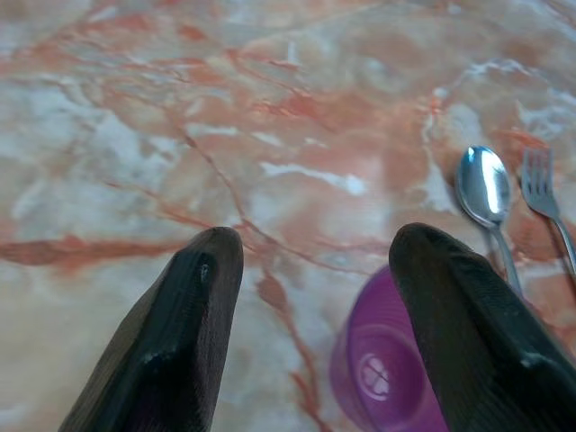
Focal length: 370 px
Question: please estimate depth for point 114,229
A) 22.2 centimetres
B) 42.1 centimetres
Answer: A

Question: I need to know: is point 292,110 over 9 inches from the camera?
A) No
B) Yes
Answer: B

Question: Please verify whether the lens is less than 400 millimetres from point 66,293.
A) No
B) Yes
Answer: B

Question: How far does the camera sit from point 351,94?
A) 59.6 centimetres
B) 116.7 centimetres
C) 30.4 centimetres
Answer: C

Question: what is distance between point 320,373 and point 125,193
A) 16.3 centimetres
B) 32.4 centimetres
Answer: A

